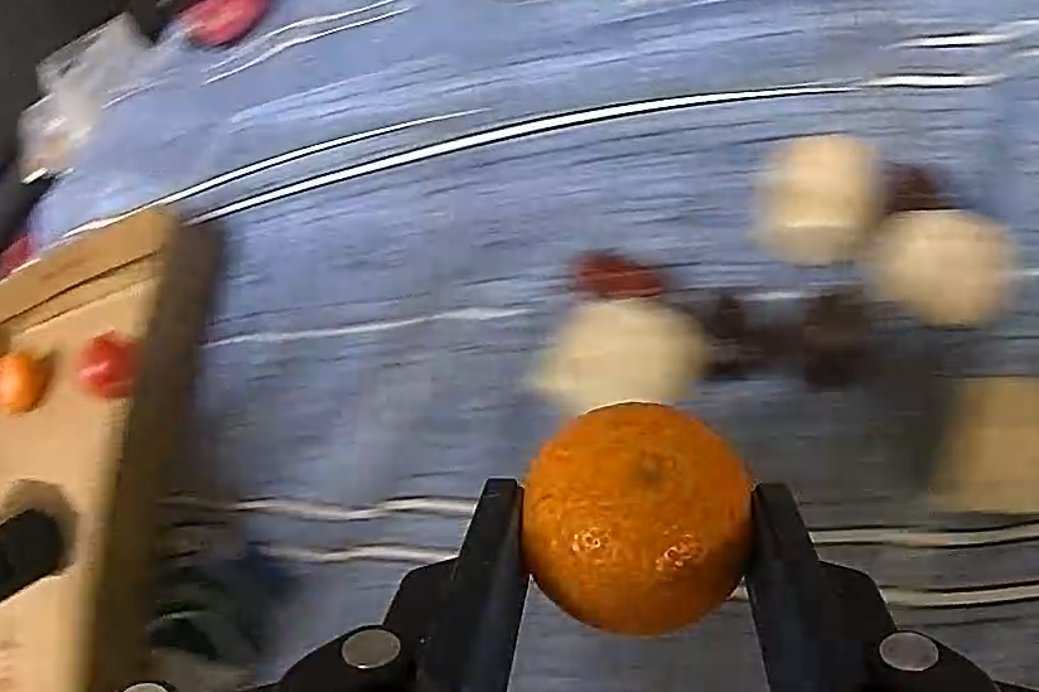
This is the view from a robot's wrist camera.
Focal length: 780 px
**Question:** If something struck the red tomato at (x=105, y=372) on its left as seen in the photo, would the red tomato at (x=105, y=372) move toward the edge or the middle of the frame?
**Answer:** the middle

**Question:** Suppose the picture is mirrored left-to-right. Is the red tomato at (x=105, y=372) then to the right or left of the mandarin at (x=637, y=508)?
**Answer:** right

